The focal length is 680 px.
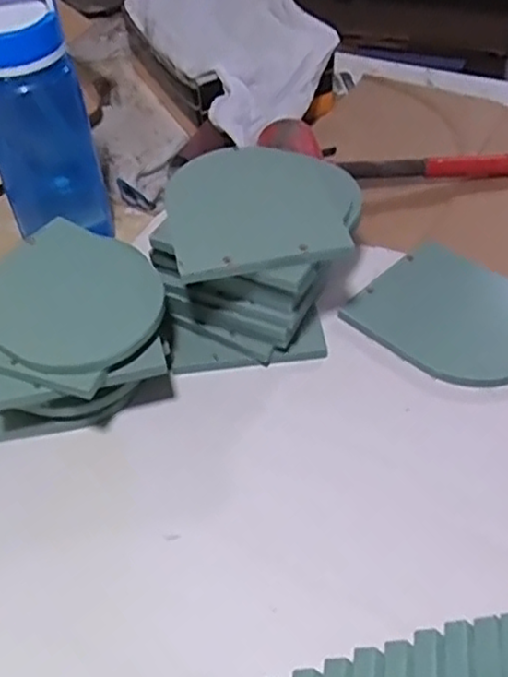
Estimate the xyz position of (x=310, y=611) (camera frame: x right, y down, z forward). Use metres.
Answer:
(0.040, 0.194, 0.477)

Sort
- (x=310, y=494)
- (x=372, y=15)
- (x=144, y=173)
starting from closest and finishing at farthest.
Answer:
(x=310, y=494) < (x=144, y=173) < (x=372, y=15)

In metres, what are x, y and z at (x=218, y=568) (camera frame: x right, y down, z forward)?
(-0.026, 0.171, 0.499)

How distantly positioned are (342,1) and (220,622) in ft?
6.123

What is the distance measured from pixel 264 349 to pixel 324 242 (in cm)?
11.5

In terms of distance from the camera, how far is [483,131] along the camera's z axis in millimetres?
951

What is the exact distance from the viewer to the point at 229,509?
0.538 meters

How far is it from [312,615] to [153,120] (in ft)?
2.555

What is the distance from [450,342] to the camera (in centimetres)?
62.9

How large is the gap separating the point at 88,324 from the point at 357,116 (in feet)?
1.979

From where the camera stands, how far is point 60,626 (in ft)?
1.565

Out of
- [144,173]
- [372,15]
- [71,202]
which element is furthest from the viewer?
[372,15]

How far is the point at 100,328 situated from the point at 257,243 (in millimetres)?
151

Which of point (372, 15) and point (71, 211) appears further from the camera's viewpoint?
point (372, 15)

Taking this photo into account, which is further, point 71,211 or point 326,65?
point 326,65

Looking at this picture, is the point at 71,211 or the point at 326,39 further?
the point at 326,39

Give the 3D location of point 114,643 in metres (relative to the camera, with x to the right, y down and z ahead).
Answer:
(-0.097, 0.212, 0.463)

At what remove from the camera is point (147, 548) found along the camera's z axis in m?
0.518

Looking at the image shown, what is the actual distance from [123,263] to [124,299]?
0.158 ft

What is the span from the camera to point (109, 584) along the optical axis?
500 millimetres

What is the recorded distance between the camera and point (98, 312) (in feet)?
1.899

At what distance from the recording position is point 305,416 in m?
0.598

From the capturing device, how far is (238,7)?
3.416 ft
